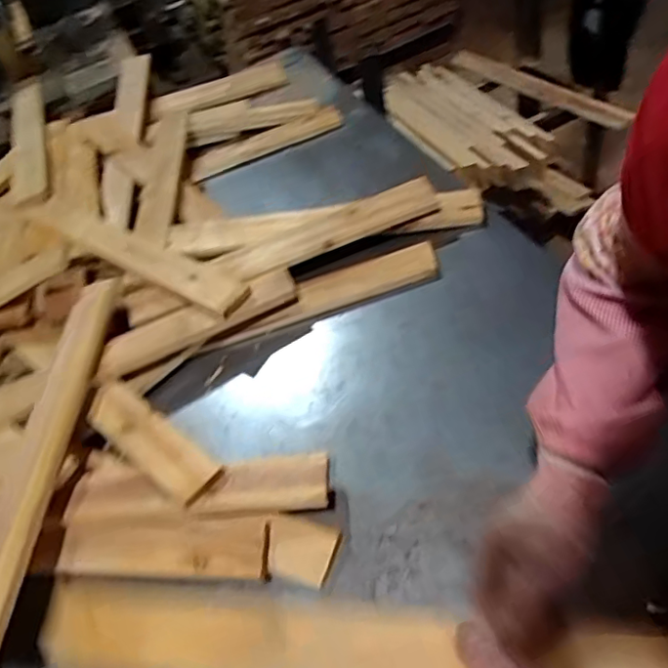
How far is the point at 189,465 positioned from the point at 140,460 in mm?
66

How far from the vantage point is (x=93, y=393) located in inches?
28.27

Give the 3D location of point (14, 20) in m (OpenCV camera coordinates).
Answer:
(-0.917, -0.897, 1.566)

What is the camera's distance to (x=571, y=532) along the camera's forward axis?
406 mm

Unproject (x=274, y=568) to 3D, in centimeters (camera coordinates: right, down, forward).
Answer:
(-6.1, 24.4, 57.6)

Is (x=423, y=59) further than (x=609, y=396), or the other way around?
(x=423, y=59)

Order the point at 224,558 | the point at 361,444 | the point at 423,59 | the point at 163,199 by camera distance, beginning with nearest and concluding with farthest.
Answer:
the point at 224,558 → the point at 361,444 → the point at 163,199 → the point at 423,59

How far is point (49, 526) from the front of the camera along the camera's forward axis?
61.3cm

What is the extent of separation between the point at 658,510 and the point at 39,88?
137.1 cm

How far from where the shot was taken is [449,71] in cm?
140.8

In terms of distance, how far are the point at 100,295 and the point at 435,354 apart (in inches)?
18.51

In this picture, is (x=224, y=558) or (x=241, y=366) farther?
(x=241, y=366)

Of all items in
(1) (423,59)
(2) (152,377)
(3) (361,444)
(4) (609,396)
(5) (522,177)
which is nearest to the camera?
(4) (609,396)

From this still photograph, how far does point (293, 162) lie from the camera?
3.378 ft

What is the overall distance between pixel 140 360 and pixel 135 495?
0.188 meters

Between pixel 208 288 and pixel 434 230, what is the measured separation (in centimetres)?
34.0

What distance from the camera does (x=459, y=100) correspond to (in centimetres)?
130.2

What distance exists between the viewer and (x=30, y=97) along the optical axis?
3.885 ft

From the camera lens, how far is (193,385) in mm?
777

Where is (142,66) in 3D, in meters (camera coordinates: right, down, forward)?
(-0.420, -0.585, 1.198)

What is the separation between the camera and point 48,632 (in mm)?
510

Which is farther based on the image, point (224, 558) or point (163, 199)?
point (163, 199)

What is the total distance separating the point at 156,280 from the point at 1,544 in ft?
1.255
